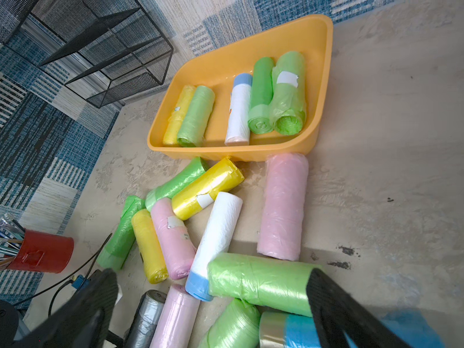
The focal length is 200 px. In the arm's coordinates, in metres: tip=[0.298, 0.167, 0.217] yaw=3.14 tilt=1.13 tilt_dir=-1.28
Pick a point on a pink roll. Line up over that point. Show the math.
Pink roll: at (279, 244)
Going straight down, the gripper lands at: (289, 299)
Error right in the picture ≈ -0.001 m
Error up in the picture ≈ 0.054 m
Picture right, in the arm's axes = (cos(yaw), sin(yaw)) = (cos(3.14), sin(3.14)) = (-1.000, 0.002)
Picture up, in the arm's axes = (-sin(yaw), cos(yaw)) = (-0.002, -1.000)
Move = error right * picture right + error up * picture up = -0.001 * (-1.000, 0.002) + 0.054 * (-0.002, -1.000) = (0.001, -0.054) m
New position = tip + move = (0.298, 0.167) + (0.001, -0.054) = (0.299, 0.113) m
Length of the move = sqrt(0.001^2 + (-0.054)^2) = 0.054 m
Lined up before moving (within 0.02 m)? 0.054 >= 0.02, so no
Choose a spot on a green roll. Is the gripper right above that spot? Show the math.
Green roll: at (194, 123)
Going straight down, the gripper lands at: (289, 299)
Error right in the picture ≈ -0.133 m
Error up in the picture ≈ 0.304 m
Picture right, in the arm's axes = (cos(yaw), sin(yaw)) = (cos(3.14), sin(3.14)) = (-1.000, 0.002)
Picture up, in the arm's axes = (-sin(yaw), cos(yaw)) = (-0.002, -1.000)
Move = error right * picture right + error up * picture up = -0.133 * (-1.000, 0.002) + 0.304 * (-0.002, -1.000) = (0.132, -0.304) m
New position = tip + move = (0.298, 0.167) + (0.132, -0.304) = (0.430, -0.137) m
Length of the move = sqrt(0.132^2 + (-0.304)^2) = 0.331 m
Lined up (within 0.02 m)? 0.331 >= 0.02, so no
